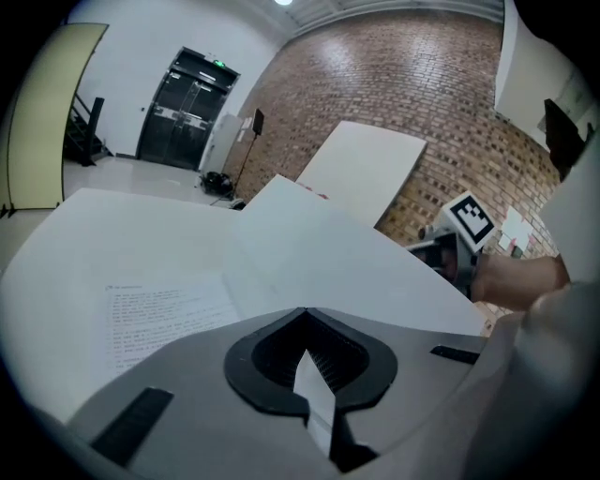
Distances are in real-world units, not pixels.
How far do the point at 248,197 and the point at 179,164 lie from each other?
3145 mm

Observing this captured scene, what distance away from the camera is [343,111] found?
1.27 m

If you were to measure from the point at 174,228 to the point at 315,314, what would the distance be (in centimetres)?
33.4

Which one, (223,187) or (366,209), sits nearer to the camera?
(366,209)

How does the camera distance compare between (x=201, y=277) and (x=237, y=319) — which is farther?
(x=201, y=277)

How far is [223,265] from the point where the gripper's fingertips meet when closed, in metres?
0.20

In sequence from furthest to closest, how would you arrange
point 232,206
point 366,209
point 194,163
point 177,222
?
point 194,163 > point 232,206 > point 366,209 > point 177,222

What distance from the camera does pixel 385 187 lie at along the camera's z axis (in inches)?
35.64

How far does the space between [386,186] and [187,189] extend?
322.6cm

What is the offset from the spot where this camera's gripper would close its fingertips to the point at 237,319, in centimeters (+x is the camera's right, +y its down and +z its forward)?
(-9.5, 5.4, 5.3)

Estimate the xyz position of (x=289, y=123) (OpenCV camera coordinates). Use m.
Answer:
(-0.219, -1.757, 1.818)

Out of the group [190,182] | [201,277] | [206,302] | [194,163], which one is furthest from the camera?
[194,163]

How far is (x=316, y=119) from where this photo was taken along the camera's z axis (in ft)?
4.95

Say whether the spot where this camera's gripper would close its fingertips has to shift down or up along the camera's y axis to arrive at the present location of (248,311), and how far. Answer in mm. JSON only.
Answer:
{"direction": "down", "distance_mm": 52}

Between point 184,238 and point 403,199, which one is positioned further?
point 403,199

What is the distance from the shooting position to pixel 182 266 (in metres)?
0.18

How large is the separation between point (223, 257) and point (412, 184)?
51.39 inches

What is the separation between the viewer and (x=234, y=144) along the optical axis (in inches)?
119.73

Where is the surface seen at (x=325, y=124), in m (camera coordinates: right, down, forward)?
(0.266, -1.367, 1.424)

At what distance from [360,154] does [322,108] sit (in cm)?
106.6

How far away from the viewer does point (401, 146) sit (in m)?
0.88

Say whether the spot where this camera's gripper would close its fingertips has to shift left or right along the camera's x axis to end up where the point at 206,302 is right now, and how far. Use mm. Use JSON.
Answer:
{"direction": "left", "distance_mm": 140}

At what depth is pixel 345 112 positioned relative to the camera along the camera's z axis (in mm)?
1260

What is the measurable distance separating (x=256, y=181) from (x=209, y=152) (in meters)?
2.30

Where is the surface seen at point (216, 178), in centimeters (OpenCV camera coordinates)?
(-185.0, -126.1, 260.2)

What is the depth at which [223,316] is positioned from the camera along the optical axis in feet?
0.52

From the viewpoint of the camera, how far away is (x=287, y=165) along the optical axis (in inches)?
70.45
